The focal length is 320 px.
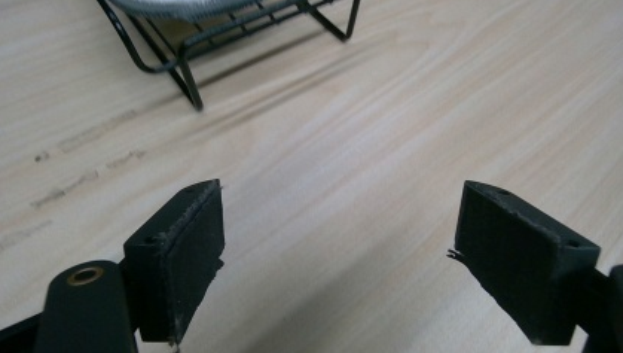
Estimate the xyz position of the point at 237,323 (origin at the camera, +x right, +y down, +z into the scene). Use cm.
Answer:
(-3.0, 5.9, 12.9)

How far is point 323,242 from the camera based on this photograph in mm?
147

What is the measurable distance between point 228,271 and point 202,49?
5.36 inches

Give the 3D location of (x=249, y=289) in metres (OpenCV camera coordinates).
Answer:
(-0.026, 0.047, 0.135)

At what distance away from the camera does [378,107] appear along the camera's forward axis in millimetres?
188

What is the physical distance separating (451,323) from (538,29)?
0.229m

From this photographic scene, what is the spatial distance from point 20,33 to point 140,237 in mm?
216

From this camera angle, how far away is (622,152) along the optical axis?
18.6cm

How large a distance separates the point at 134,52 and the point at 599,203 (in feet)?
0.859

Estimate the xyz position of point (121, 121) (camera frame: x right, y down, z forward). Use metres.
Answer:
(-0.100, -0.029, 0.170)

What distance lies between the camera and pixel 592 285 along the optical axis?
63mm

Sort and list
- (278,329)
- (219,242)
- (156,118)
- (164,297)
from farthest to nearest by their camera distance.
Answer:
1. (156,118)
2. (278,329)
3. (219,242)
4. (164,297)

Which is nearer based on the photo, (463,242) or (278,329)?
(463,242)

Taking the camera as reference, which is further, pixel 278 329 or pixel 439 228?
pixel 439 228

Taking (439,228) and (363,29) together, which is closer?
(439,228)

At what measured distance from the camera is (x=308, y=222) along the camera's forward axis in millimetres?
151

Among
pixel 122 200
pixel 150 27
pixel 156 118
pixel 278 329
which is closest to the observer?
pixel 278 329

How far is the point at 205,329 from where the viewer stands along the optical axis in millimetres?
127

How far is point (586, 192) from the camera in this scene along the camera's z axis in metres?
0.171

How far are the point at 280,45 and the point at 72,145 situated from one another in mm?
129

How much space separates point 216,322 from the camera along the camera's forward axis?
0.128 meters

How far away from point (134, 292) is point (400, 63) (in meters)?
0.197

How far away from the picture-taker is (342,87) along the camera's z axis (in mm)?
194
